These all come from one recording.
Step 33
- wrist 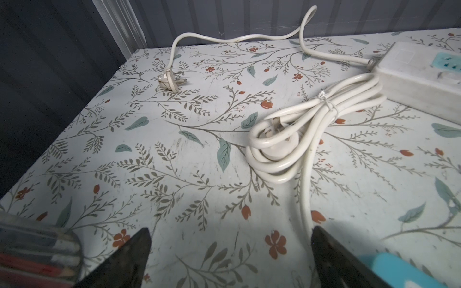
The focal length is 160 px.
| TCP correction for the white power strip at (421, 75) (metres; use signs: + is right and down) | (0.206, -0.072) |
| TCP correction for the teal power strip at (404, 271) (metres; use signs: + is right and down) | (0.095, 0.010) |
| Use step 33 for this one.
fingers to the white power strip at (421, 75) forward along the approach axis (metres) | 0.121 |
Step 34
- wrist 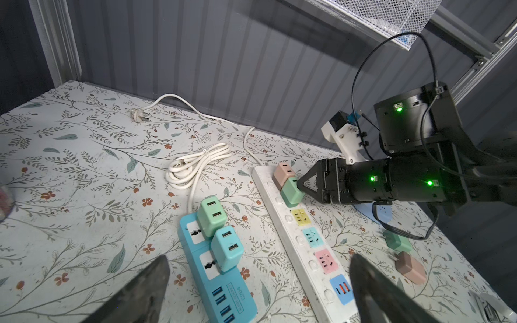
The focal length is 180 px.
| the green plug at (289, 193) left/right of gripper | right |
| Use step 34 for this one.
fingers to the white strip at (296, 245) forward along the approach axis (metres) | 0.158 |
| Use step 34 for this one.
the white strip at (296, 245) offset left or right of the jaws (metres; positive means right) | 0.067 |
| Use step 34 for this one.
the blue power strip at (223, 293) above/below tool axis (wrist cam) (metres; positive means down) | 0.154 |
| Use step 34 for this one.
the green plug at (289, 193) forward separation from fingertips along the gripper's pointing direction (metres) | 0.241 |
